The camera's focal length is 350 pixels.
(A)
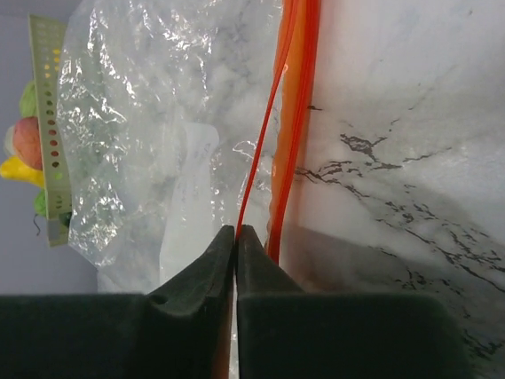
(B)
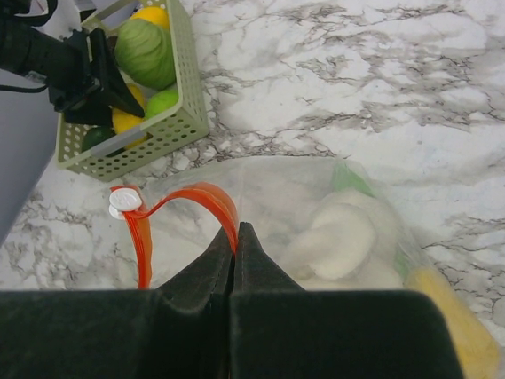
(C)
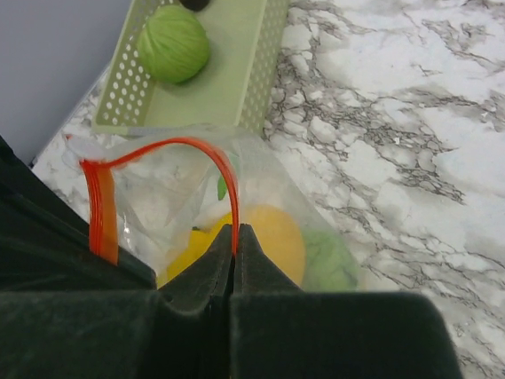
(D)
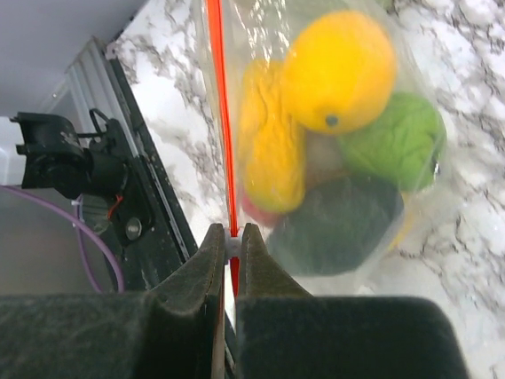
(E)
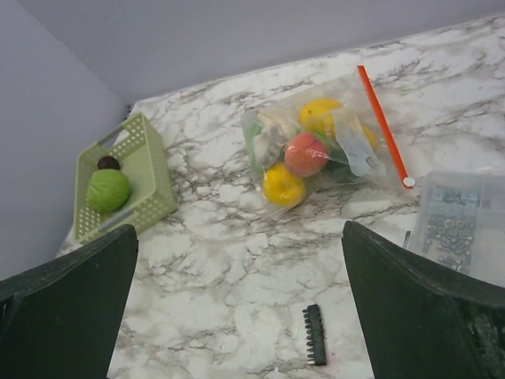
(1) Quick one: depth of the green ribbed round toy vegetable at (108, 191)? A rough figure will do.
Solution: 0.75 meters.
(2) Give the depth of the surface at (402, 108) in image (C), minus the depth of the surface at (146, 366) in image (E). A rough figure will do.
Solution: -0.19 meters.
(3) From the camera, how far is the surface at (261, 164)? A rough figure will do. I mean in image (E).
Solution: 0.57 meters.
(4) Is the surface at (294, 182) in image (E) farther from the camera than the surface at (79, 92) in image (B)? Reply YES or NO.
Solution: YES.
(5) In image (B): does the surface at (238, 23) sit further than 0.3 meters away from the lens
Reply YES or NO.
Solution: YES.
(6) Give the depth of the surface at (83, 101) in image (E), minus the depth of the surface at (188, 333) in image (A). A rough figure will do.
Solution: 0.93 meters.
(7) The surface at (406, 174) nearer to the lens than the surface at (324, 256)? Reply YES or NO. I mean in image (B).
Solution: NO.
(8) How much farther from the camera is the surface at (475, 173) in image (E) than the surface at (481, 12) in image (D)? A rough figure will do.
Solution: 0.19 meters.
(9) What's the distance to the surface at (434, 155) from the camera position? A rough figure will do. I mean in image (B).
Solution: 0.35 meters.
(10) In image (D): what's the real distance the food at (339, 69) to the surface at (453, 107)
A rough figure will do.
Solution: 0.16 meters.
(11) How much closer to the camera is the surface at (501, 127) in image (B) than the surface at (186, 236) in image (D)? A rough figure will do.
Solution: 0.10 meters.
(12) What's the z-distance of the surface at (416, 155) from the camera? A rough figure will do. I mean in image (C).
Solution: 0.36 meters.
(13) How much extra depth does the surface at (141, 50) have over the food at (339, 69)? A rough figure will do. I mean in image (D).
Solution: 0.34 meters.
